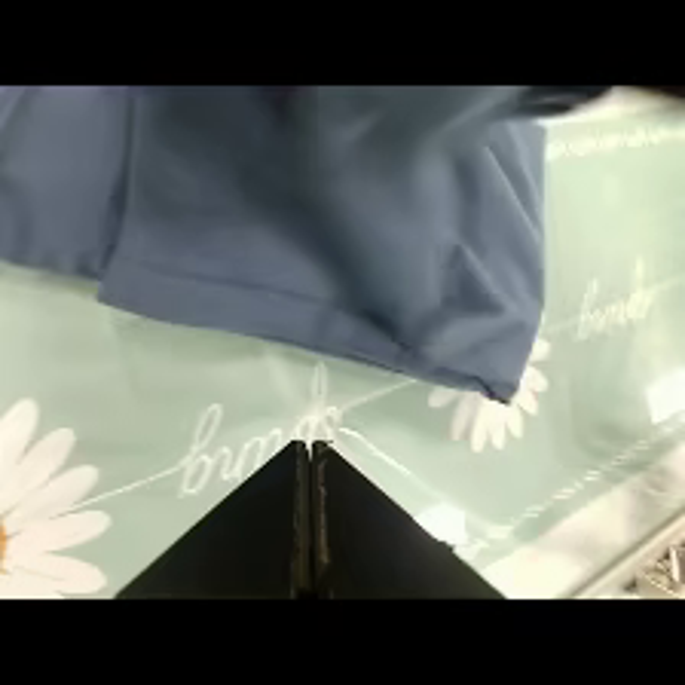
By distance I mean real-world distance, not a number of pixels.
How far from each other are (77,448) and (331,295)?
0.147 m

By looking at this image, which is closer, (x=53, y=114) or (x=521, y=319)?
(x=53, y=114)

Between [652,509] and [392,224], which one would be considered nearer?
[392,224]

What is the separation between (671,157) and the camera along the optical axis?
0.575 metres

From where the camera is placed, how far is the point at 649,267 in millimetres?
561

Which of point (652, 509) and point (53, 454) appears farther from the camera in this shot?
point (652, 509)

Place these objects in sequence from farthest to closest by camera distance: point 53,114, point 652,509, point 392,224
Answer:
1. point 652,509
2. point 392,224
3. point 53,114

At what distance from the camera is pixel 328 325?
0.376 meters

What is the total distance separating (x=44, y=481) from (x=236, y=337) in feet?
0.346

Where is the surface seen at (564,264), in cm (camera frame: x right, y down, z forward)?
(16.5, -6.1, 49.6)

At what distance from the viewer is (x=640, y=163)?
1.800ft

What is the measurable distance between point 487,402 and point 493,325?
0.047 m

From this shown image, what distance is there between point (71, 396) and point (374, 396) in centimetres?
16.3

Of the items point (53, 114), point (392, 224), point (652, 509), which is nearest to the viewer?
point (53, 114)

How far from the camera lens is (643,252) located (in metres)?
0.555

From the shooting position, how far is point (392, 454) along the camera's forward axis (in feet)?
1.328

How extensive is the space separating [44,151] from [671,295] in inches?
19.13

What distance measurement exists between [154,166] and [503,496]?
0.292 m

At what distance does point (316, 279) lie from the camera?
1.213 feet

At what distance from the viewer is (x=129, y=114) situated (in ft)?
1.013

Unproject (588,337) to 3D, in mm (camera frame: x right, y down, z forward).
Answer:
(189, -12, 515)

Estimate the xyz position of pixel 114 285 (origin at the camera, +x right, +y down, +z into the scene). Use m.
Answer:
(-0.085, -0.029, 0.307)

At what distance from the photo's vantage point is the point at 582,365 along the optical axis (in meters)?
0.511
